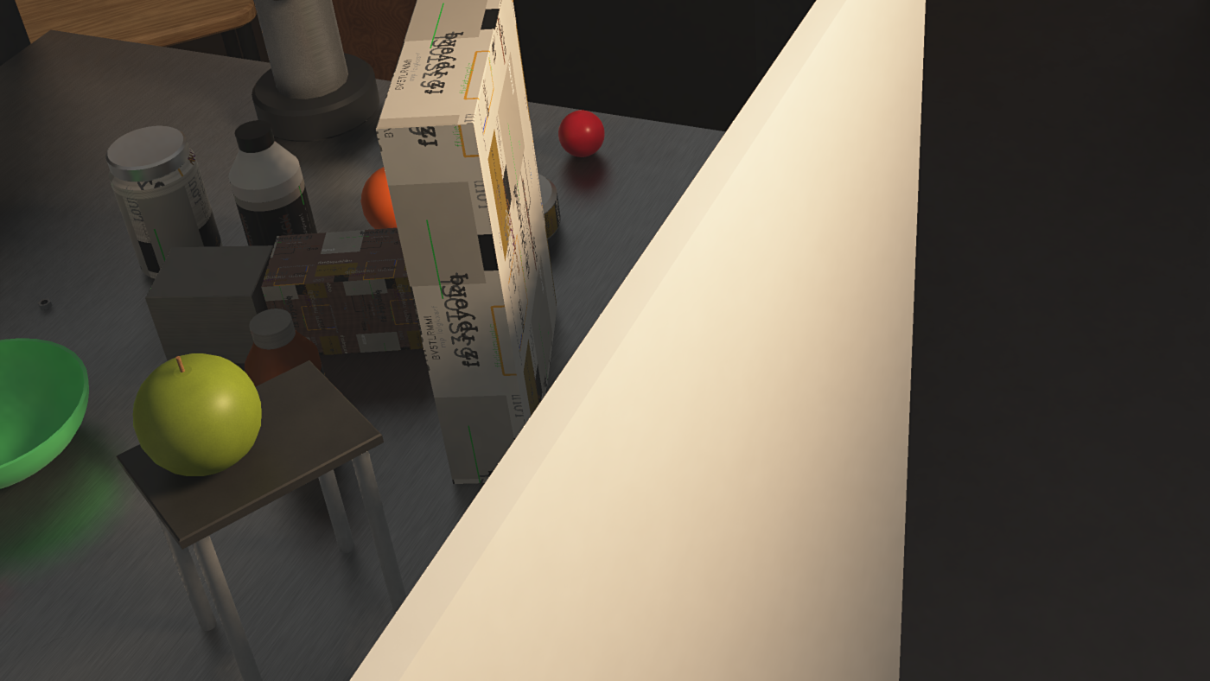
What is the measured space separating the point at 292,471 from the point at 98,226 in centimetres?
61.5

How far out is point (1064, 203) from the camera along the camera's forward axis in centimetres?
280.2

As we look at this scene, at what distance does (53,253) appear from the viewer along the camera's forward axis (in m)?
1.401

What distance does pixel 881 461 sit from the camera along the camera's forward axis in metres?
1.505

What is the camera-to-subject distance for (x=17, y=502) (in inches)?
45.23

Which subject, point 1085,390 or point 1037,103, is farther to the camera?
point 1037,103

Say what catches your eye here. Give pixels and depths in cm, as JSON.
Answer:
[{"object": "box", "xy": [345, 290], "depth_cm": 120.7}, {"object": "bottle", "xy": [268, 187], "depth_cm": 128.4}]

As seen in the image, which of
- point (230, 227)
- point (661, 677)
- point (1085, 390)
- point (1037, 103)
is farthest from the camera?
point (1037, 103)

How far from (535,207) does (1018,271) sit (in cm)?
167.7

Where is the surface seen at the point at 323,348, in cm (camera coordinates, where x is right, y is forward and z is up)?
(-22.5, 124.5, -0.7)

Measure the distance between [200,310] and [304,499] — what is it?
0.641 feet

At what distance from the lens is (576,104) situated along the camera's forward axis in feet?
8.738

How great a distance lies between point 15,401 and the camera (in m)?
1.228

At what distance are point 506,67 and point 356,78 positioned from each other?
1.676ft

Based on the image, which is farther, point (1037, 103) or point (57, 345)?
point (1037, 103)

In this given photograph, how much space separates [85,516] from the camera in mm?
1131

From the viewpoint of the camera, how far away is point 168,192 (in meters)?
1.290

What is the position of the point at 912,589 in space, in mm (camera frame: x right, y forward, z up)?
(422, 2140, -343)
